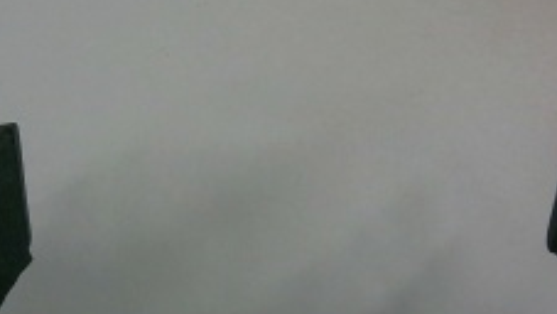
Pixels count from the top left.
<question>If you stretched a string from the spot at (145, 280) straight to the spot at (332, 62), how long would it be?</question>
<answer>10.2 centimeters.</answer>
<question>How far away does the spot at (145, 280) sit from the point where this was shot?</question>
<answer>14.0 centimeters.</answer>
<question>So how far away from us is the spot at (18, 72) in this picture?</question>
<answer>17.1 centimeters.</answer>
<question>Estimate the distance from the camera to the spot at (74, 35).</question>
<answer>18.4 centimeters.</answer>
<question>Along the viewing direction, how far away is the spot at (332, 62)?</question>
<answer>19.5 centimeters.</answer>
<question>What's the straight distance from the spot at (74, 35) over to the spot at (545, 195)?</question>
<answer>16.7 centimeters.</answer>
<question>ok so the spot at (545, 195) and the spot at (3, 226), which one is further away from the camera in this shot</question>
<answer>The spot at (545, 195).</answer>
